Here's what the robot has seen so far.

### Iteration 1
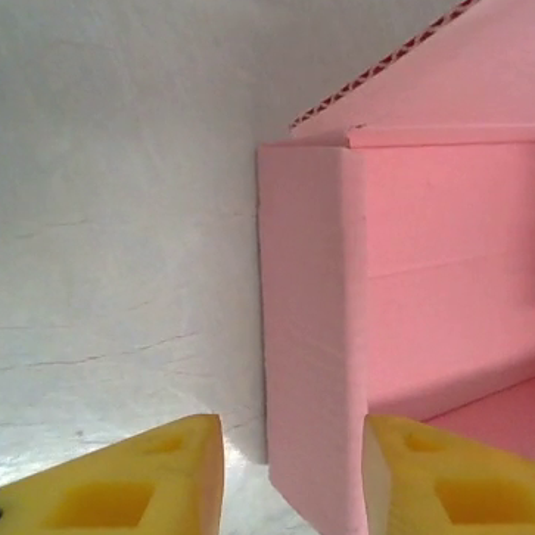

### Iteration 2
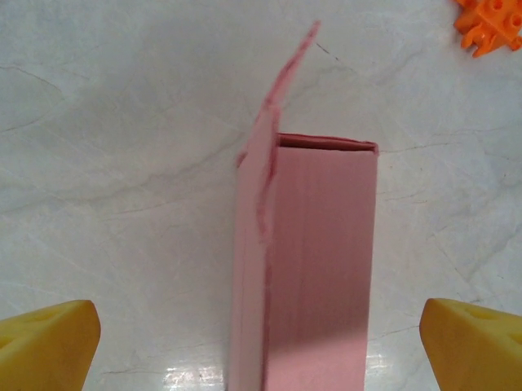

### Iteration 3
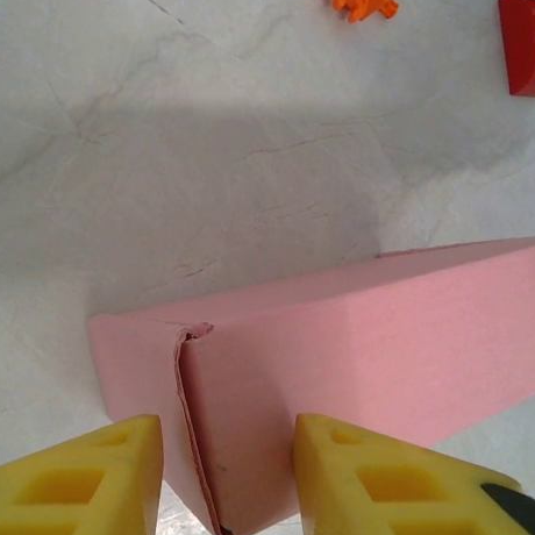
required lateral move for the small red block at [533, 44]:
Right
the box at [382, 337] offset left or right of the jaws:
4 cm right
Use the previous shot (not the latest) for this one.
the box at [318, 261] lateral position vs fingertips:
2 cm right
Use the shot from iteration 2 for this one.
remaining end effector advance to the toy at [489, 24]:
15 cm
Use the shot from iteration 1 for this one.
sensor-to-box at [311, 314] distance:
14 cm
